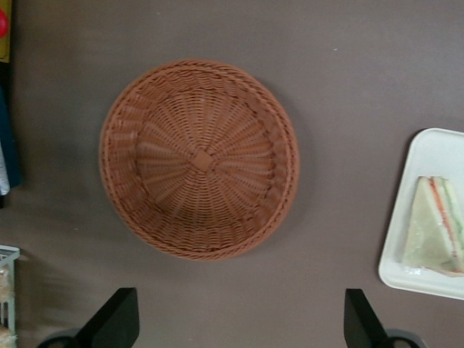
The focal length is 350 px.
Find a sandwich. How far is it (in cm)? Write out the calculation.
Position in the image: (438, 246)
Endpoints: (437, 271), (452, 186)
Span in the image = sqrt((452 - 437)**2 + (271 - 186)**2) = 86 px
True span ~ 13.8 cm
Depth = focal length * true span / span in the image = 350 * 13.8 / 86 = 56.2 cm
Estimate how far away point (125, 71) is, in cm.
53.8
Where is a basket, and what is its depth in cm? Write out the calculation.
Position in the image: (200, 148)
Endpoints: (199, 60), (199, 259)
Span in the image = 259 - 60 = 199 px
True span ~ 28.8 cm
Depth = focal length * true span / span in the image = 350 * 28.8 / 199 = 50.7 cm
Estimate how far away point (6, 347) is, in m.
0.63
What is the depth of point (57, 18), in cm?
52.7
